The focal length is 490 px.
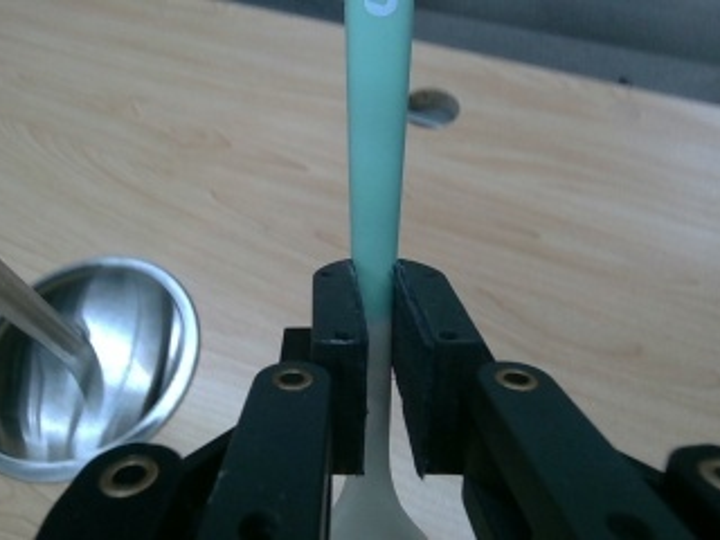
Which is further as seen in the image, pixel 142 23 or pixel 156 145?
pixel 142 23

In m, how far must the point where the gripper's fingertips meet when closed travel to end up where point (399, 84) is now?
0.050

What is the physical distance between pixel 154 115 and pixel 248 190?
0.430 feet

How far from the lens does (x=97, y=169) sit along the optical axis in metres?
0.384

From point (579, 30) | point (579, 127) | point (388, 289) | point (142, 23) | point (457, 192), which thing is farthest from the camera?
point (579, 30)

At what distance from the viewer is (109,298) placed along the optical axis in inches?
12.36

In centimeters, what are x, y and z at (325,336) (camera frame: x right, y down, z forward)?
(-0.6, 1.1, 7.8)

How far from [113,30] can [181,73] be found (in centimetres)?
11.8

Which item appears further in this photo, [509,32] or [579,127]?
[509,32]

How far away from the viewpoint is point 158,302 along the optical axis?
312 mm

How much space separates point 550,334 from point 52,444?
0.973 feet

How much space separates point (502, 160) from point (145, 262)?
0.273 m

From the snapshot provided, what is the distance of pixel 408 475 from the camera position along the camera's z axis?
0.848ft

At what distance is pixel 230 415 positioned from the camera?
27.6 cm

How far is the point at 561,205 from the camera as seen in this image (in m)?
0.355

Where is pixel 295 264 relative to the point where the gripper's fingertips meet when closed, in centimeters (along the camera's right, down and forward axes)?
(-4.6, -1.2, 21.9)

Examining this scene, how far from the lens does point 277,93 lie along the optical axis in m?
0.430

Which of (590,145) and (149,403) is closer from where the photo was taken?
(149,403)

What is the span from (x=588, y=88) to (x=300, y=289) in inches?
11.93

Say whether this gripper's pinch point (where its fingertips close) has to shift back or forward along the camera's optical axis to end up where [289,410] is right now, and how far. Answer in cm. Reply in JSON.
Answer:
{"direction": "back", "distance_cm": 4.9}

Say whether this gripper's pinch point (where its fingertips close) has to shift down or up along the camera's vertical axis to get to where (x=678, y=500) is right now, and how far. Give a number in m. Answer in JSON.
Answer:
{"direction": "down", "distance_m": 0.018}

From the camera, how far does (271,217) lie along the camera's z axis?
13.93 inches

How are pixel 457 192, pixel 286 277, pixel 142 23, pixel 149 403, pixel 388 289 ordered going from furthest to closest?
pixel 142 23, pixel 457 192, pixel 286 277, pixel 149 403, pixel 388 289

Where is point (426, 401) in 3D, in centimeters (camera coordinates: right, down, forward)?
(1.1, 2.1, 8.0)

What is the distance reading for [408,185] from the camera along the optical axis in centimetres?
36.7

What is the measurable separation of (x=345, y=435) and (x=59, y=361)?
0.898ft

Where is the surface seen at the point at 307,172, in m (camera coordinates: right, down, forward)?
(-0.042, -0.076, 0.377)
